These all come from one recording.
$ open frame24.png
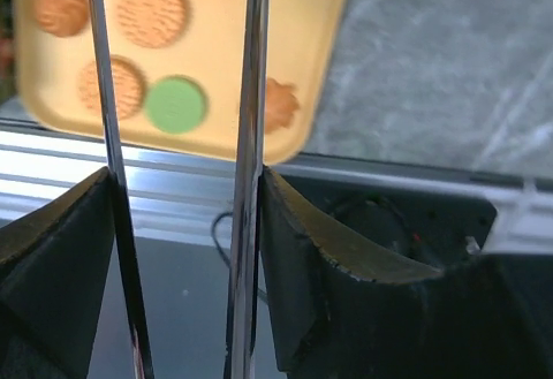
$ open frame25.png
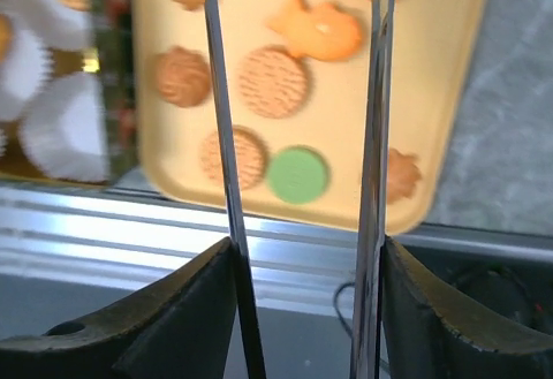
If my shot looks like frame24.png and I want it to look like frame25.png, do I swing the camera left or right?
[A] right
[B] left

[B]

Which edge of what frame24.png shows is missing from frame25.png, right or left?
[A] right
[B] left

[A]

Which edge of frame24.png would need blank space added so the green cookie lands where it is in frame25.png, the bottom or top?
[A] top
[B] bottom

[A]

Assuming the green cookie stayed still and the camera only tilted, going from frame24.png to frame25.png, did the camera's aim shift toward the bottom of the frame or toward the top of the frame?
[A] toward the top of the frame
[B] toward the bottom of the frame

[A]

